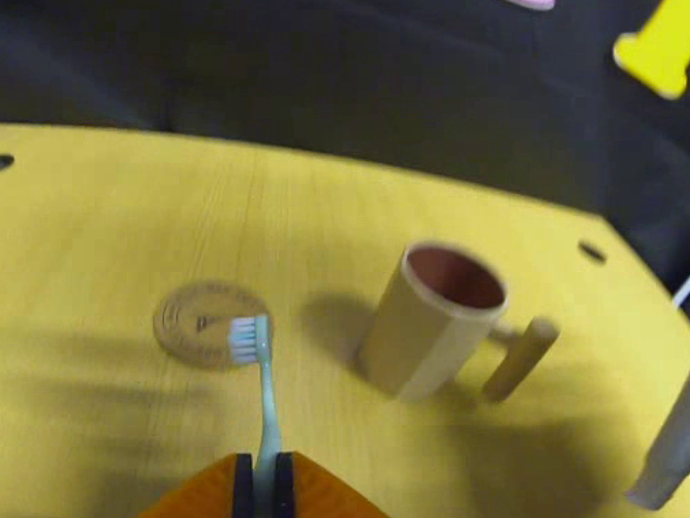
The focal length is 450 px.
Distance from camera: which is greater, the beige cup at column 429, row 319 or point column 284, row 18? point column 284, row 18
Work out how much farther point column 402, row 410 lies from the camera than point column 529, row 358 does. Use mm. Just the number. 42
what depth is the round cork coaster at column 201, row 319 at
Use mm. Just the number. 313
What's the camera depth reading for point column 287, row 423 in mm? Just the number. 263
